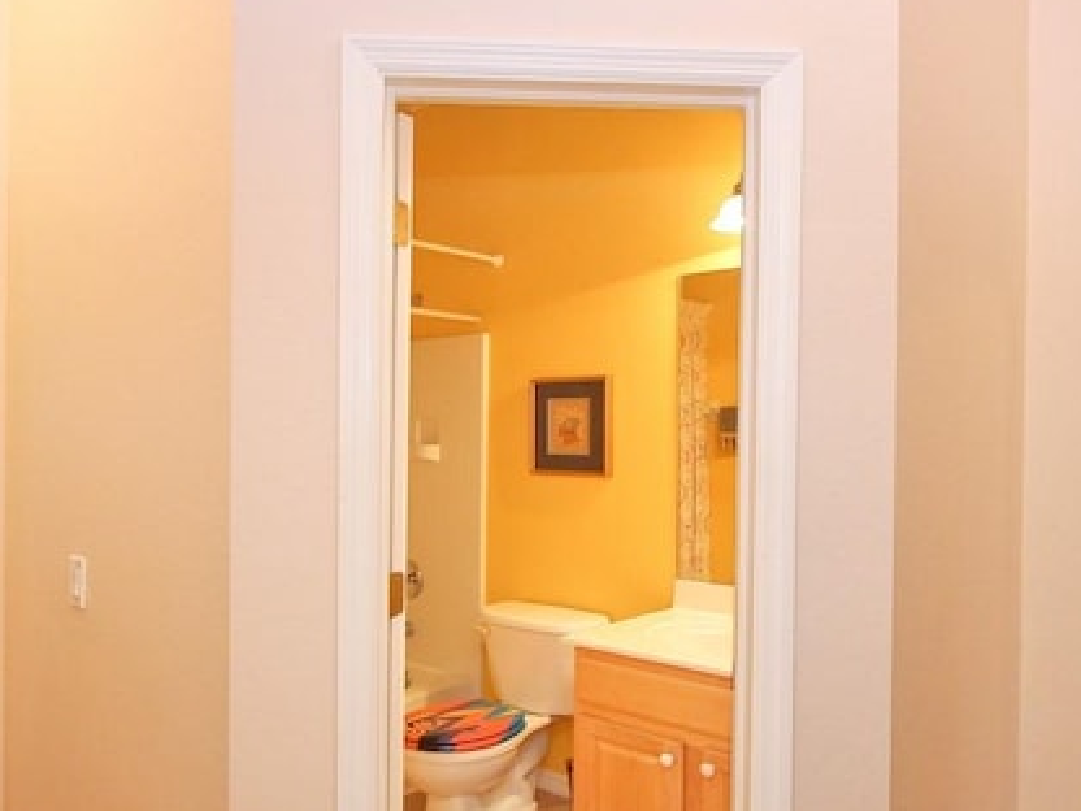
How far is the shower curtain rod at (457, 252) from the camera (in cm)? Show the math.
Edge pixels: (410, 243), (505, 262)
Physical size ≈ 35.5 cm
Size in the image = √((505 - 410)² + (262 - 243)²) = 97 px
Focal length ≈ 880 px
Depth = focal length × physical size / size in the image = 880 × 35.5 / 97 = 322.1 cm
